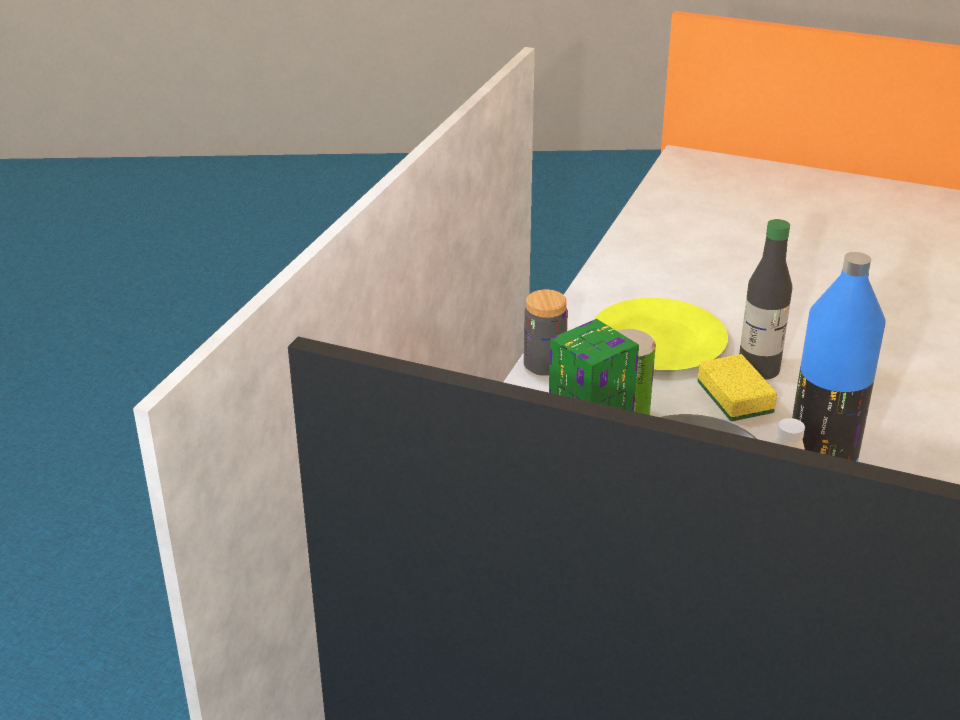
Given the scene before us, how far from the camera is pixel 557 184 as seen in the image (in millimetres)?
4419

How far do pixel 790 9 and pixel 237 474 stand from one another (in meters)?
3.29

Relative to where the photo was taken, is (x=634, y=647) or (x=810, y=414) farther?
(x=810, y=414)

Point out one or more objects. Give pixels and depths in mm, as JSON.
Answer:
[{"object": "bottle", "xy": [840, 362], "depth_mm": 1500}, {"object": "plate", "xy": [671, 330], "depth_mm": 1922}]

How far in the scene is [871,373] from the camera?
152.1cm

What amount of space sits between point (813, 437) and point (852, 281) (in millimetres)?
209

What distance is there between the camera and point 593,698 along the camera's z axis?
1285 millimetres

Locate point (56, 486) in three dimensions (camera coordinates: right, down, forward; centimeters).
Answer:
(-100.4, 30.0, 304.7)

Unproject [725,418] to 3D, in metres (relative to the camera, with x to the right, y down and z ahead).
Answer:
(0.333, 0.079, 1.741)

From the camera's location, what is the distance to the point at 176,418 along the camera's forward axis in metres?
1.56

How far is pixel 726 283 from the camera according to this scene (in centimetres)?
204.7

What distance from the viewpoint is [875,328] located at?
148.4 cm

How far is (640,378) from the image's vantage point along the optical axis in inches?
65.92

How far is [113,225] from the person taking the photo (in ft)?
13.68

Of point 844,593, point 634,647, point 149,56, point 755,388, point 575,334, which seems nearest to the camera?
point 844,593

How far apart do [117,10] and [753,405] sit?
3.29m

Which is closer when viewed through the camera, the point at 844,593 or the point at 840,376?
the point at 844,593

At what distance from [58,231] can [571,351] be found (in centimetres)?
307.8
